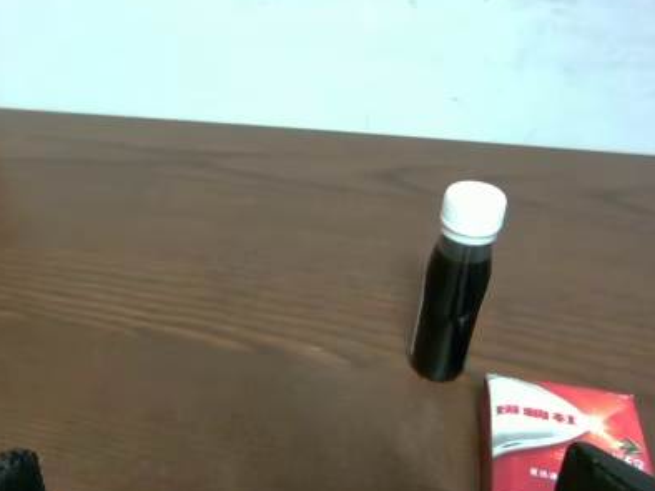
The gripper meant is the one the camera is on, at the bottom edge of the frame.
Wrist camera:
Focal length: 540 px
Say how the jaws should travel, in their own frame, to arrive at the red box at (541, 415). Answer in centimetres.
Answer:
12.1 centimetres right, 9.8 centimetres down and 13.3 centimetres forward.
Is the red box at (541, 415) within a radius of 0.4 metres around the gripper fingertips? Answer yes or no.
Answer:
Yes.
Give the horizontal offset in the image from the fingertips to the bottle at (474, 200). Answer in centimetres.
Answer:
8.8 centimetres right.
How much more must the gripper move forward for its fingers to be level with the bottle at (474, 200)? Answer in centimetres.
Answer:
About 17.3 centimetres.
